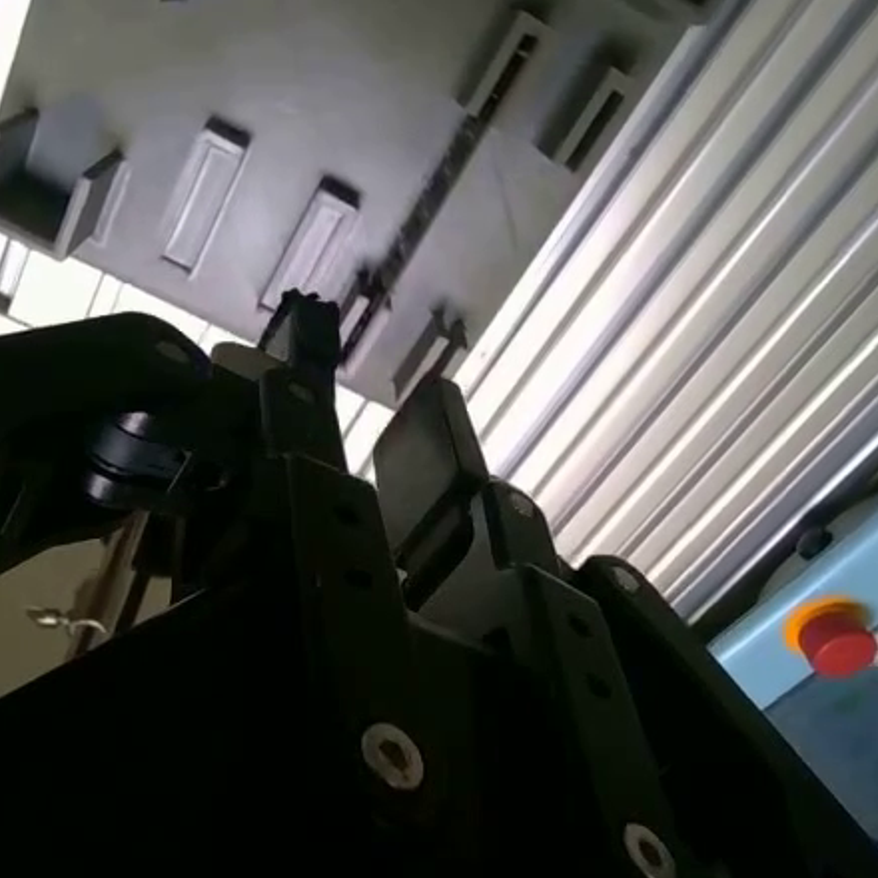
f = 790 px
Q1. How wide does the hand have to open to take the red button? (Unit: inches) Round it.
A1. 1 inch

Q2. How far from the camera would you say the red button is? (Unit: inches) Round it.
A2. 14 inches

